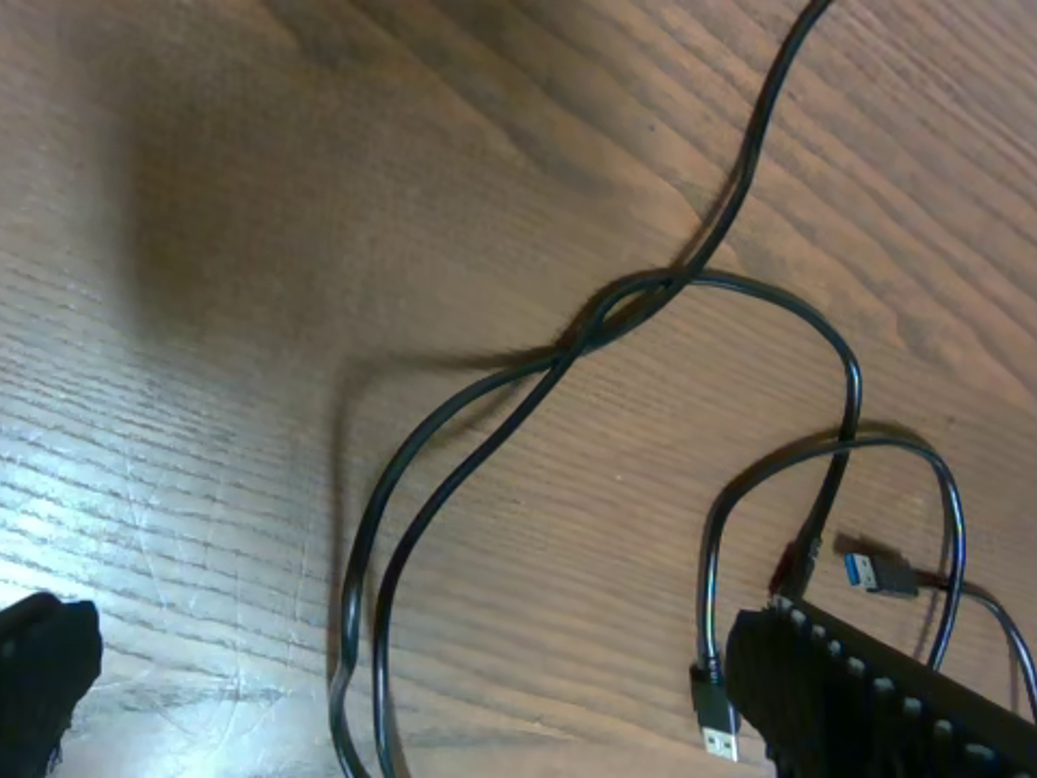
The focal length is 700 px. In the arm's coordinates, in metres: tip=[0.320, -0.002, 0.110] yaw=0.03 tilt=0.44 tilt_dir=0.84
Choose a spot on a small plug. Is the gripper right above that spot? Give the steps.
Small plug: at (718, 720)
Spot straight below the gripper: (288, 446)
Gap right in the picture ≈ 0.160 m
Gap up in the picture ≈ -0.116 m
Picture right, in the arm's axes = (cos(yaw), sin(yaw)) = (cos(0.03), sin(0.03)) = (1.000, 0.030)
Picture up, in the arm's axes = (-sin(yaw), cos(yaw)) = (-0.030, 1.000)
Move = gap right × picture right + gap up × picture up = 0.160 × (1.000, 0.030) + (-0.116) × (-0.030, 1.000) = (0.163, -0.111) m
New position = tip + move = (0.320, -0.002) + (0.163, -0.111) = (0.483, -0.113) m
Distance to move = √(0.163² + (-0.111)²) = 0.197 m
Lined up (within 0.02 m)? 0.197 ≥ 0.02, so no
